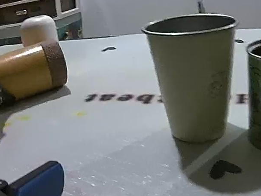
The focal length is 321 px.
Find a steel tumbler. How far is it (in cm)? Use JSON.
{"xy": [193, 78], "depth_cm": 25.9}
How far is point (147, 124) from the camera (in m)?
0.33
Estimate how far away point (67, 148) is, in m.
0.30
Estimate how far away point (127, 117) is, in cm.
35.4
